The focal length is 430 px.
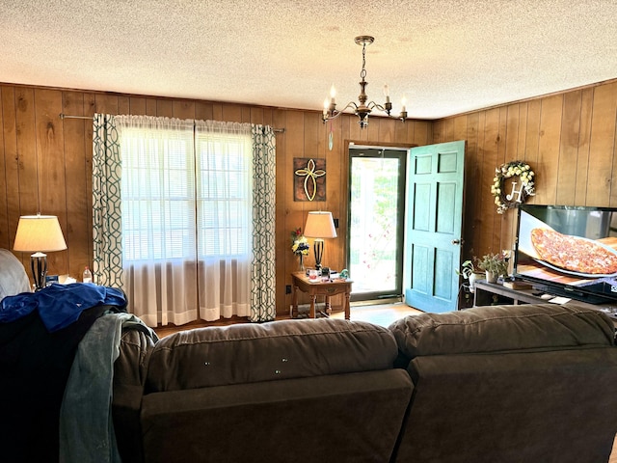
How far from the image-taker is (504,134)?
4438 mm

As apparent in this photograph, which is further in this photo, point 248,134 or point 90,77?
point 248,134

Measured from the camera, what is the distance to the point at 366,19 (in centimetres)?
232

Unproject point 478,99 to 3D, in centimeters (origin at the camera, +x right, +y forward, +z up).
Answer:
(169, 426, 131)

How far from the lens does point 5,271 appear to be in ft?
9.93

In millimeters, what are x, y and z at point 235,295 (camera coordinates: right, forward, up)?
(-795, 4684, -700)

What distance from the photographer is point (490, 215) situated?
4660 mm

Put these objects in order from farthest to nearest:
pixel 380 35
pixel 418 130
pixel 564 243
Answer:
1. pixel 418 130
2. pixel 564 243
3. pixel 380 35

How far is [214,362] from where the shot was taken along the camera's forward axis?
1222mm

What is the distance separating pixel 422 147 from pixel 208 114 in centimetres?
253

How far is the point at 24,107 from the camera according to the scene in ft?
12.6

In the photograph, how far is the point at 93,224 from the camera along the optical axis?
4055mm

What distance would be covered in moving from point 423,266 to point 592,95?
246cm

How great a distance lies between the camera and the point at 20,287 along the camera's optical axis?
10.6 feet

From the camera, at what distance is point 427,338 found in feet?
4.48

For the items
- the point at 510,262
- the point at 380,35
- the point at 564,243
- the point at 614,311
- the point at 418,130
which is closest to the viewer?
the point at 380,35

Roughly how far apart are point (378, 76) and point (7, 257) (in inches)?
127

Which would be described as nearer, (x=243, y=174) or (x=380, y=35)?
(x=380, y=35)

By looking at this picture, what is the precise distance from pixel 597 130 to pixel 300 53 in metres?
2.57

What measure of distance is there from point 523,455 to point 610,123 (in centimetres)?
307

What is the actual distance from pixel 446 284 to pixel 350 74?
2651mm

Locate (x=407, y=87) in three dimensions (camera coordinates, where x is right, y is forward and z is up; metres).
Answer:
(0.87, 3.80, 1.28)

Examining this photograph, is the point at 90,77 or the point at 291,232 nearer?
the point at 90,77
